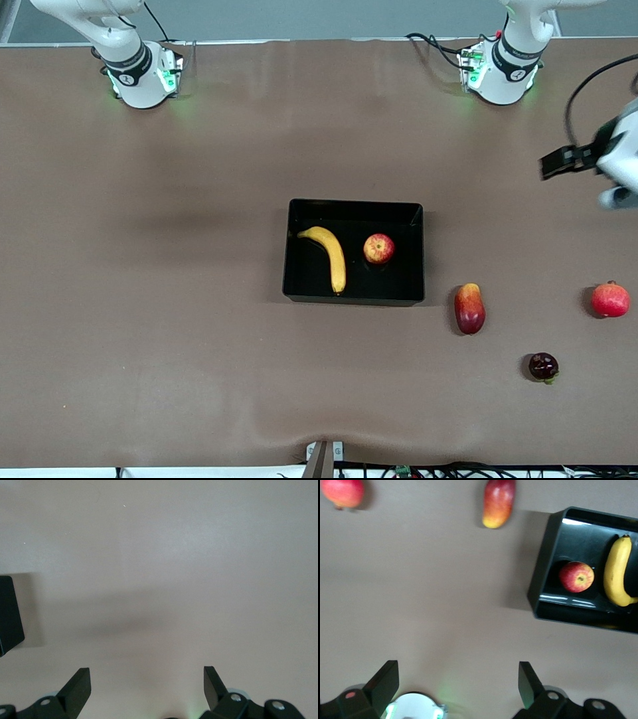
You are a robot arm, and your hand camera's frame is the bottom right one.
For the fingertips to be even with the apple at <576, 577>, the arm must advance 31.2 cm.
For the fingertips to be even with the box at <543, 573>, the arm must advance 29.1 cm.
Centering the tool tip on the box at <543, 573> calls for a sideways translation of 16.9 cm right.
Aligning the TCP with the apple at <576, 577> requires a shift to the right.
